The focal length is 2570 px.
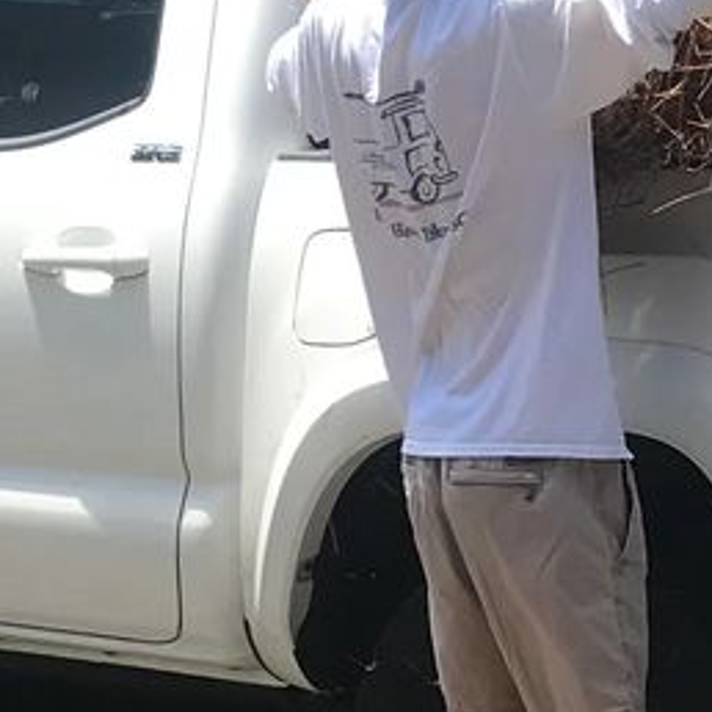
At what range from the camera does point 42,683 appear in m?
6.99

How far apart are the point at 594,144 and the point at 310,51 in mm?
444

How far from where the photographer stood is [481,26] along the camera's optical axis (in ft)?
11.5

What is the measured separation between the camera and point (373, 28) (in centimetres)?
364

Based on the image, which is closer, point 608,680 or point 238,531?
point 608,680

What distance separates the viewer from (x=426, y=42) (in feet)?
11.7

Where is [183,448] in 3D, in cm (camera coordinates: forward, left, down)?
(434, 29, 16)

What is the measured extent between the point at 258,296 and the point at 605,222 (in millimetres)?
667

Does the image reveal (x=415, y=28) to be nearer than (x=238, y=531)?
Yes

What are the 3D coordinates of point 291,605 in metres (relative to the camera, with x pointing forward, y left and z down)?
(4.24, 0.11, 0.41)

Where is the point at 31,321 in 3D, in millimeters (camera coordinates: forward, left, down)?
(4493, 561, -59)

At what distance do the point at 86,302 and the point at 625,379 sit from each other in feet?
3.42

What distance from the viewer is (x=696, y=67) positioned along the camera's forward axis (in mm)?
3688

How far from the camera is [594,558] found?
11.7ft

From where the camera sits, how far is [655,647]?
386cm

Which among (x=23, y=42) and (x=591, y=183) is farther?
(x=23, y=42)

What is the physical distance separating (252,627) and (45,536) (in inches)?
17.5

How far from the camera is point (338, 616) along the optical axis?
434 cm

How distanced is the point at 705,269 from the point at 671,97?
264 mm

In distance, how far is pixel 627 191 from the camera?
12.6ft

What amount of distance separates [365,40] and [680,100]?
46 centimetres
